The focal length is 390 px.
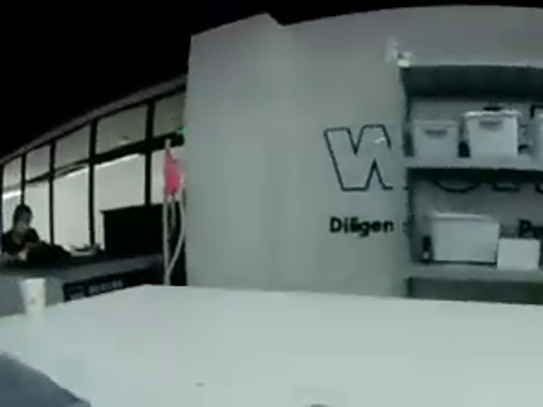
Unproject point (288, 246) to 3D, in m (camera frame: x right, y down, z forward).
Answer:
(0.127, 0.313, 2.802)

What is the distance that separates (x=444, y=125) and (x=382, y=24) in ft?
3.75

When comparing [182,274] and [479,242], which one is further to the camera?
[182,274]

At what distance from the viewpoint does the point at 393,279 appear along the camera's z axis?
2.48 metres

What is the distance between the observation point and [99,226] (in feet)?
14.84

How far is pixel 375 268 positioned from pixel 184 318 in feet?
6.59

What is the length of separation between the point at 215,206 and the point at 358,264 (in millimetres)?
1175

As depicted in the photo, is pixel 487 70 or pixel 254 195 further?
pixel 254 195

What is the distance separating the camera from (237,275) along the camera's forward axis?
290.6 centimetres

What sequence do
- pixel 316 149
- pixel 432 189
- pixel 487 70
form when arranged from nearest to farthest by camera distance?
pixel 487 70
pixel 432 189
pixel 316 149

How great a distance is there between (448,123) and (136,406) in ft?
6.74

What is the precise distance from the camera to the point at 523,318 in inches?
24.30

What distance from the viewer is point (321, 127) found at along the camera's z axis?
9.078ft

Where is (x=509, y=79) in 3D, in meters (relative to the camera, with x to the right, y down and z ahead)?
(1.335, -0.808, 1.900)

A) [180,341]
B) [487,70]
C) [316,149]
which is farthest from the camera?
[316,149]

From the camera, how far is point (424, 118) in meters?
2.43

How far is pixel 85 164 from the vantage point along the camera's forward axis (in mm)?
4715

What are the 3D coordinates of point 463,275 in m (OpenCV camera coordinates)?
(0.986, 0.344, 1.804)

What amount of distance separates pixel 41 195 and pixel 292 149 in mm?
4327

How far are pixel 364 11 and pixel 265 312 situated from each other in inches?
104.93

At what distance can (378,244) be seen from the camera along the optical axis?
2.54 meters

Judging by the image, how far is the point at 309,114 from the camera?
2.81m

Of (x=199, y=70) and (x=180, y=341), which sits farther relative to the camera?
(x=199, y=70)
